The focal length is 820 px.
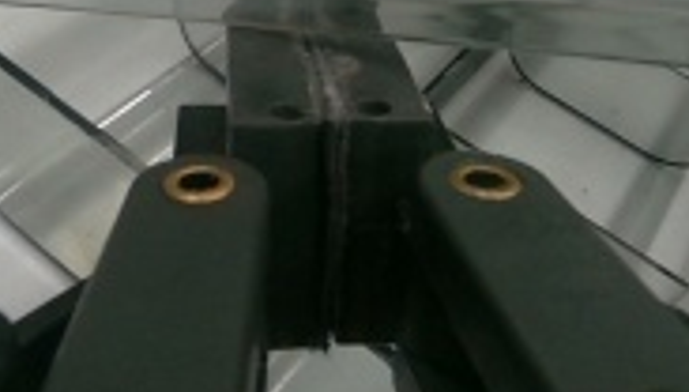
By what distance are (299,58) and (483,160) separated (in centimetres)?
2.7

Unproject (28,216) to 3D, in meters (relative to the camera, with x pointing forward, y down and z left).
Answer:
(0.153, 0.004, 0.061)

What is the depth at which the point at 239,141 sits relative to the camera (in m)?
0.084

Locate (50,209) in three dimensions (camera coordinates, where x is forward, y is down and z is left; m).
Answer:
(0.154, 0.003, 0.057)

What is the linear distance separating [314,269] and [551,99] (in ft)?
0.468

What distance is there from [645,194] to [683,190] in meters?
0.011

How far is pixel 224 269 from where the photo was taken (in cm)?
6.6

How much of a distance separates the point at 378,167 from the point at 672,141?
0.152 m

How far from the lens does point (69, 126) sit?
0.117 meters

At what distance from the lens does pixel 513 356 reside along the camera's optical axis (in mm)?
62

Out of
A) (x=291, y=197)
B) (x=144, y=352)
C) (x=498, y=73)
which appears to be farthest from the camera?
(x=498, y=73)

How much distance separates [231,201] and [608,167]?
0.150 metres

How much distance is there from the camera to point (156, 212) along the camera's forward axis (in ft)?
0.235

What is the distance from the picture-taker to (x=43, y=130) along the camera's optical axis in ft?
0.407

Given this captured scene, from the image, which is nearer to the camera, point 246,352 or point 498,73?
point 246,352

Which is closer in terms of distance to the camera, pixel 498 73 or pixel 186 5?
pixel 186 5

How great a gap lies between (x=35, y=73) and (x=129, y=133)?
0.090 feet

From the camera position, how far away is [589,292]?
0.217ft

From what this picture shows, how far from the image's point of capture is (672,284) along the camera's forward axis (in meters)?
0.187

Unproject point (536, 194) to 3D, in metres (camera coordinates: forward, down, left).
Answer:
(0.079, 0.000, -0.018)

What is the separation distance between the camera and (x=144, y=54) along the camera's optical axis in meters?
0.189

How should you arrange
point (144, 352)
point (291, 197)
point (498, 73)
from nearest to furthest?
point (144, 352)
point (291, 197)
point (498, 73)

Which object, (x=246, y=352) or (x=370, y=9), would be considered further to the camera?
(x=370, y=9)
